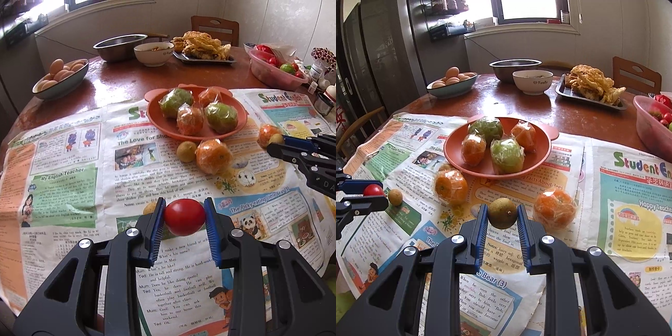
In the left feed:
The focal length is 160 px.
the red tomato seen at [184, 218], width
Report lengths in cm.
2.9cm.
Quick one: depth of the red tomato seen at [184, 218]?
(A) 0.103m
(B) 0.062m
(A)
